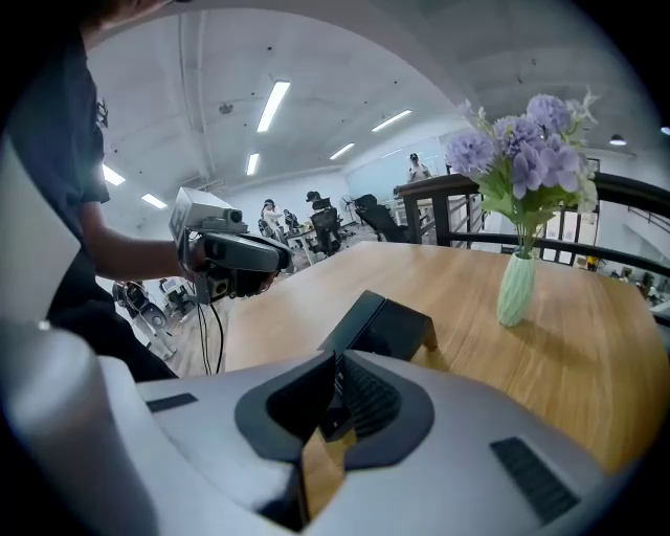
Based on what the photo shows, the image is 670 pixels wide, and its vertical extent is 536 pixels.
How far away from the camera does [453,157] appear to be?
0.342 feet

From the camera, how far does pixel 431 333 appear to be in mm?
184

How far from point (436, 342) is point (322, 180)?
20.214ft

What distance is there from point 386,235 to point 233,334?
1761 millimetres

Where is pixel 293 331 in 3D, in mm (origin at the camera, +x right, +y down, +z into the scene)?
(-112, 150, 376)

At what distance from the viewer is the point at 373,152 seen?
4516 mm

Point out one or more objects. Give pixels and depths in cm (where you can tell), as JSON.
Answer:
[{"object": "vase", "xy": [514, 289]}, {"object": "phone", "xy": [382, 325], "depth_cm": 20.0}]

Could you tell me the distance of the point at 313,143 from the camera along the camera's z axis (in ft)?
13.430

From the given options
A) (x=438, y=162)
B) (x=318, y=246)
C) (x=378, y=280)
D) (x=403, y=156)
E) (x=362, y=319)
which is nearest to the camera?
(x=362, y=319)

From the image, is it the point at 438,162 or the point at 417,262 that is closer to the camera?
the point at 417,262

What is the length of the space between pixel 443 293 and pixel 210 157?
197.60 inches

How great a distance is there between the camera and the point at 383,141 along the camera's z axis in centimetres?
411.8

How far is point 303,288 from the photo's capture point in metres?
0.596

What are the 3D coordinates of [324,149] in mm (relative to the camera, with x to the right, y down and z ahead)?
(-482, -4150, 4565)

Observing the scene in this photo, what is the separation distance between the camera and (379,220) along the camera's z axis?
165.8 cm

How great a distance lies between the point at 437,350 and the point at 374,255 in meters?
0.504

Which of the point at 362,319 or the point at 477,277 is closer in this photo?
the point at 362,319

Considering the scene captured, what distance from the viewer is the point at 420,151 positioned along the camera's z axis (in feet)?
11.787
